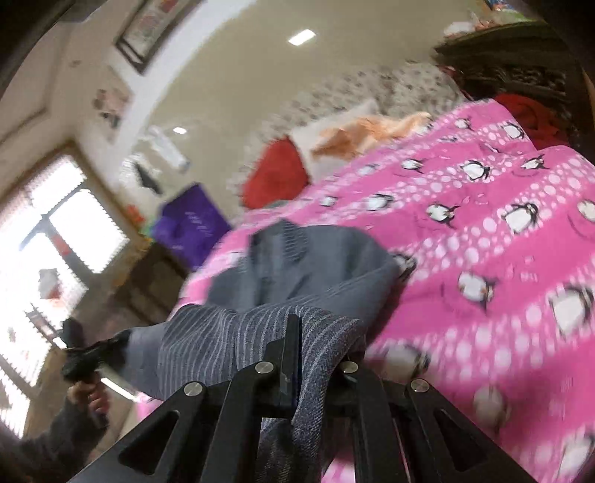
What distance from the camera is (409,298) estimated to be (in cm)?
24.5

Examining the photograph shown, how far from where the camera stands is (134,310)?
2.02 meters

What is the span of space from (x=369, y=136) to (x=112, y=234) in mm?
2816

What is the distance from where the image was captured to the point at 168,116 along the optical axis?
4.144 ft

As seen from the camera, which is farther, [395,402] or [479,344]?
[479,344]

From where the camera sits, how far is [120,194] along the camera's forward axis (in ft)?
6.77

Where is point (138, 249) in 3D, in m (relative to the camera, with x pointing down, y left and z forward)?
(-0.132, 1.546, 1.802)

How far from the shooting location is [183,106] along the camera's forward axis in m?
1.18

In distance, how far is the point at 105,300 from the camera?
183.6cm

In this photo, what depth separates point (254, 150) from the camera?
3.563 feet

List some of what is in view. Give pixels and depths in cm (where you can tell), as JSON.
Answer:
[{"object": "window", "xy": [48, 238]}, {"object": "blanket", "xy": [483, 230], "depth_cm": 21.4}, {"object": "garment", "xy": [298, 268]}]

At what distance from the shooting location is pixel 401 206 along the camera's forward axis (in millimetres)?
325

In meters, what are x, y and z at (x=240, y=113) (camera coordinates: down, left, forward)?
(-0.884, 0.353, 1.113)

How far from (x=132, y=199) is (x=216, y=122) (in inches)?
65.17

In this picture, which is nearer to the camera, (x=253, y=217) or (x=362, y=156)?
(x=362, y=156)

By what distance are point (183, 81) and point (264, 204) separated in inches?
45.07

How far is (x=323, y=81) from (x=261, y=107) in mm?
412

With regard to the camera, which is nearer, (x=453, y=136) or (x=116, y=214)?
(x=453, y=136)
